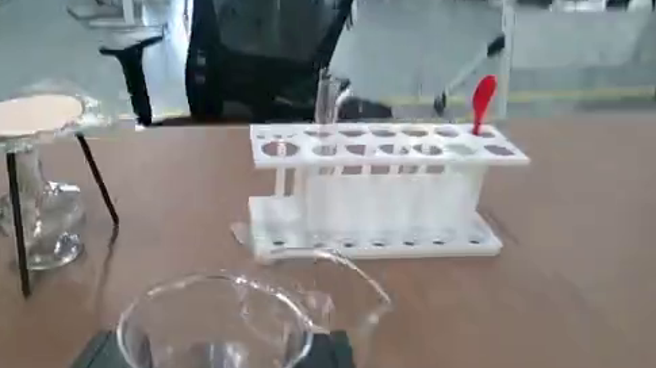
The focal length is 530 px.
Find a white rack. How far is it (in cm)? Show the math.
Location: (364, 190)
Edges: (388, 123), (388, 257)
Size in pixels = 257 - 123 = 134 px
Real size: about 11.7 cm
Distance from the camera = focal length * real size / size in pixels = 530 * 11.7 / 134 = 46.3 cm
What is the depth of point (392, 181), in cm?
43.9
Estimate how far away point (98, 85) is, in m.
3.291
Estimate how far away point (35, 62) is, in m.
3.688
